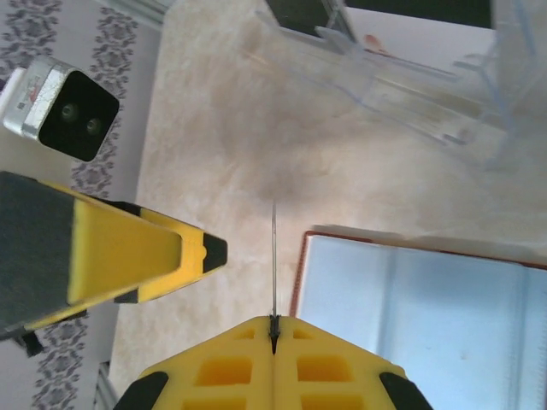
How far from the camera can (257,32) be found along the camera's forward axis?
0.361m

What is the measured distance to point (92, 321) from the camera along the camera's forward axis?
25.42 inches

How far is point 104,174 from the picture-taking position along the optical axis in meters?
0.662

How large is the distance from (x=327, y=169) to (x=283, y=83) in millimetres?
110

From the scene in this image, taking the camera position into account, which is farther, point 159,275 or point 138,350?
point 138,350

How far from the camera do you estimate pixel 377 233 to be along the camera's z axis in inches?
8.20

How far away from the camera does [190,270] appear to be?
0.195 metres

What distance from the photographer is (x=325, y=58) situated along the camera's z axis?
0.268 meters

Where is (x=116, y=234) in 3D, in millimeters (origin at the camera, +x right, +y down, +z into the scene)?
(-55, 9, 118)

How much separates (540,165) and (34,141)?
237 millimetres

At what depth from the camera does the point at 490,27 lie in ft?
0.384

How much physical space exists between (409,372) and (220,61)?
0.393 metres

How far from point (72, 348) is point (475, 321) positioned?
2.306 ft

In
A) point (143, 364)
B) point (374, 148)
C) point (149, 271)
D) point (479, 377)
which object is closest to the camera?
point (149, 271)

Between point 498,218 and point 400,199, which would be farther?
point 400,199

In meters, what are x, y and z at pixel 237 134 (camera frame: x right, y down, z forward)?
(-0.039, -0.080, 0.363)

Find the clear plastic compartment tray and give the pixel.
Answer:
(410, 77)

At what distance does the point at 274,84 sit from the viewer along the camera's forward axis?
320mm
